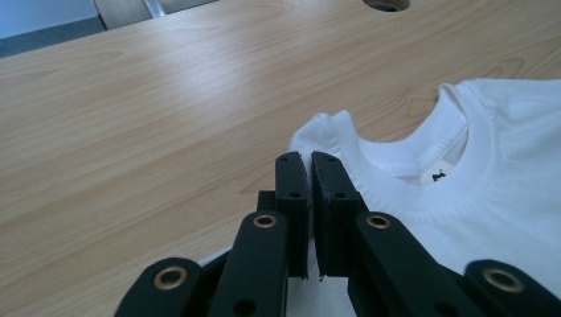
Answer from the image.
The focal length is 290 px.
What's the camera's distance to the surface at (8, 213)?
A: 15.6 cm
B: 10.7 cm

A: 15.6 cm

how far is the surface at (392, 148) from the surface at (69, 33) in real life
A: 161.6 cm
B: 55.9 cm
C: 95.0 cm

A: 161.6 cm

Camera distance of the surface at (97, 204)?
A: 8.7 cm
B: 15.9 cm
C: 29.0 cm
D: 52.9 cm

B: 15.9 cm

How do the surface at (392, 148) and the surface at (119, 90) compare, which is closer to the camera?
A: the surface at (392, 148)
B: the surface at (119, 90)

A: the surface at (392, 148)

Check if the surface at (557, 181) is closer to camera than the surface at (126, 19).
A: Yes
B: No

A: Yes

